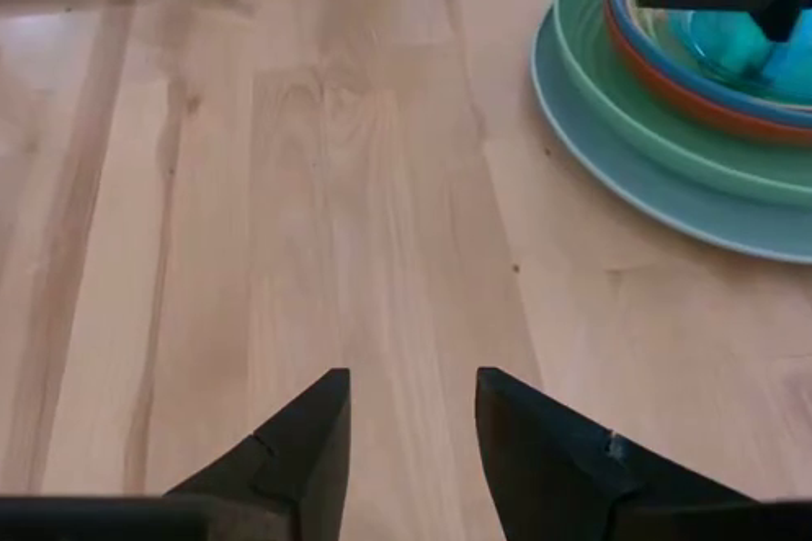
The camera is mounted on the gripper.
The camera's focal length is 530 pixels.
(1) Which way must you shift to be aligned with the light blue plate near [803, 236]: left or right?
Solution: right
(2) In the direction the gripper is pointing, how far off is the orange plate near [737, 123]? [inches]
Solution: 7.2
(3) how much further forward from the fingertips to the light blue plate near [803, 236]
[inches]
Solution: 6.1
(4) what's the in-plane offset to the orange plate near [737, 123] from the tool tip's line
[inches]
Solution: 7.1 to the right and 1.8 up
